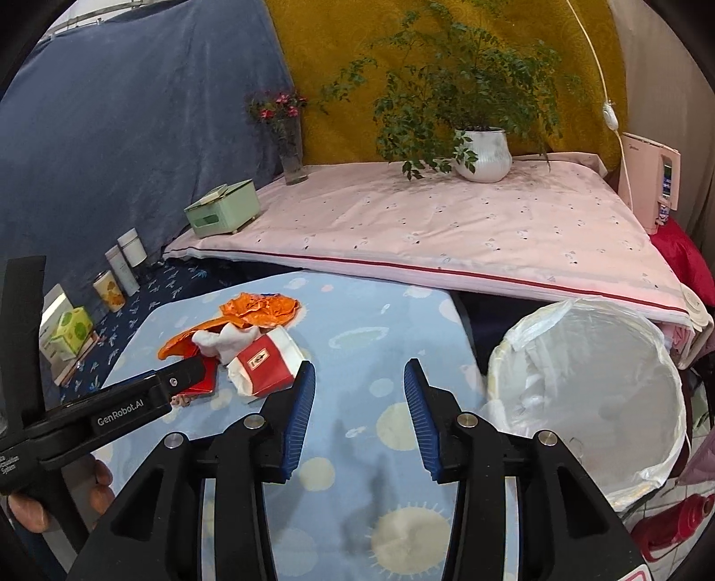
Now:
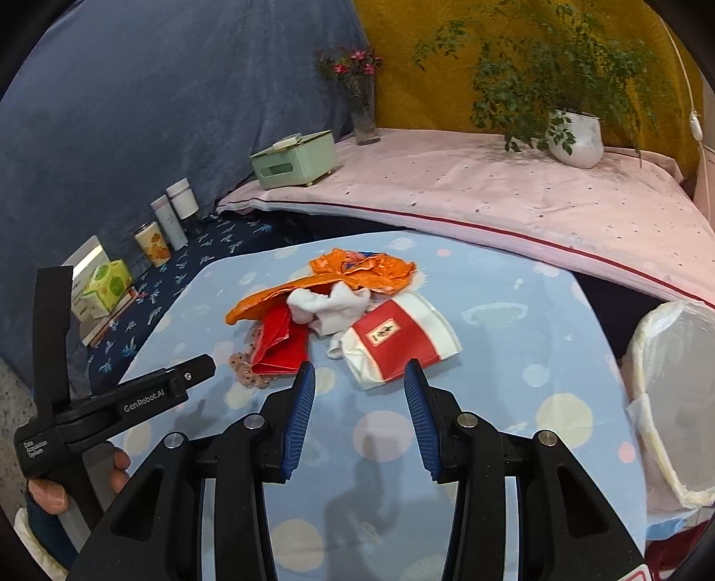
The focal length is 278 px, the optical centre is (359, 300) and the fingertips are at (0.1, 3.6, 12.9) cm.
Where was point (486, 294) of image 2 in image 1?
[353, 321]
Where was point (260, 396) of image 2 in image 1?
[183, 413]
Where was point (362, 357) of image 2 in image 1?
[240, 379]
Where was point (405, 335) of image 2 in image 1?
[272, 361]
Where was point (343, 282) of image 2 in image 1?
[230, 323]
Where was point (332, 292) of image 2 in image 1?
[221, 331]
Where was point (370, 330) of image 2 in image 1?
[249, 358]
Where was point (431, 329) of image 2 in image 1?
[287, 355]
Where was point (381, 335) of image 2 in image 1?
[257, 362]
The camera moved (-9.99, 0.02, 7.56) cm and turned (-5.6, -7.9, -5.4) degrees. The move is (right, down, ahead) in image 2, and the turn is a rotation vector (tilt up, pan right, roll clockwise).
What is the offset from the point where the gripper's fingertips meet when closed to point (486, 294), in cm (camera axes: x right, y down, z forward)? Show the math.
In image 1: (353, 321)
Lens distortion: too large to triangulate
Estimated depth ~ 28.7 cm
Right of the camera ~ 14.2 cm
Down from the camera ~ -0.7 cm
Offset = (right, down, depth) - fingertips = (14.2, -0.7, 28.7) - (0.1, 3.6, 12.9) = (14.1, -4.3, 15.8) cm
Between the fingers? no
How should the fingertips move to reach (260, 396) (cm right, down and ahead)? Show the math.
In image 1: (183, 413)
Lens distortion: too large to triangulate
Estimated depth ~ 25.5 cm
Right of the camera ~ -9.9 cm
Down from the camera ~ 9.6 cm
Offset = (right, down, depth) - fingertips = (-9.9, 9.6, 25.5) - (0.1, 3.6, 12.9) = (-10.0, 6.0, 12.6) cm
Between the fingers? no
